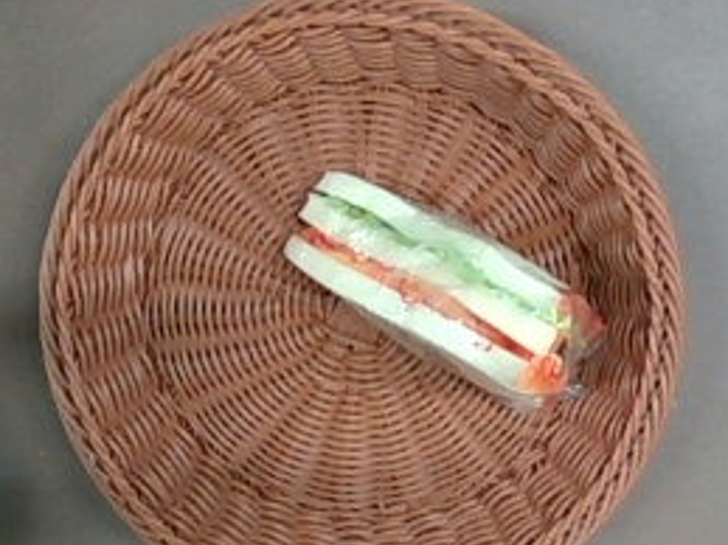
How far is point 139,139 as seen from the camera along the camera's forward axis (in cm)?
50.3

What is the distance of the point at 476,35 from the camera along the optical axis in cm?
47.8

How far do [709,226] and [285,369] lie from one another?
0.729ft

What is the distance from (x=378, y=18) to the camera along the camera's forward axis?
476mm

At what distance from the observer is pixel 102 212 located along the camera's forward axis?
511mm

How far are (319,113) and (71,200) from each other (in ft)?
0.398

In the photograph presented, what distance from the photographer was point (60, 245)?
0.503m

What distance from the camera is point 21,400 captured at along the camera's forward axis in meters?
0.571

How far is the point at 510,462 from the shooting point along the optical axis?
1.777ft

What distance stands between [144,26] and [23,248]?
12.7 centimetres

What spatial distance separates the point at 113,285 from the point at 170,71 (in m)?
0.108

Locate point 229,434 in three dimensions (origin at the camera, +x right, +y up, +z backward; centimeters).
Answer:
(-6.8, -8.2, -55.0)

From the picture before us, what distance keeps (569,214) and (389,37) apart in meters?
0.121

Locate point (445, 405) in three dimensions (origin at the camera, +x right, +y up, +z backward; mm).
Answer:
(41, -67, -542)

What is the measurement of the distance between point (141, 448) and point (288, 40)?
0.676 ft

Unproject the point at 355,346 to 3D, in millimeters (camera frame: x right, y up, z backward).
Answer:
(-4, -38, -541)

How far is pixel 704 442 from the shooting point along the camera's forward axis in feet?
1.804

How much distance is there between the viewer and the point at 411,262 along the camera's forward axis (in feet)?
1.517
